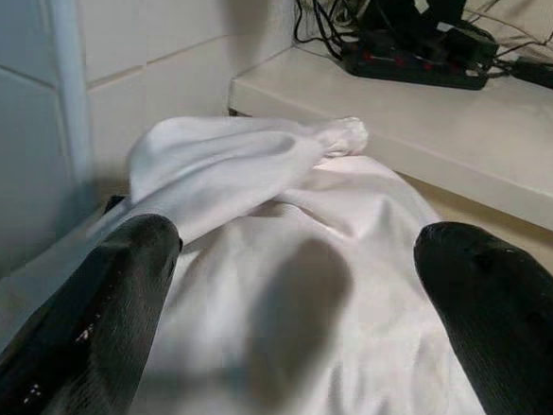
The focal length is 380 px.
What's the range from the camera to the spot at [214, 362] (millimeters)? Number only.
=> 112
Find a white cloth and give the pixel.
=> [277, 212]
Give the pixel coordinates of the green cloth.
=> no green cloth in this image
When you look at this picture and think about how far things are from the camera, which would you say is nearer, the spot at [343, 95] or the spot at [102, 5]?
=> spot at [102, 5]
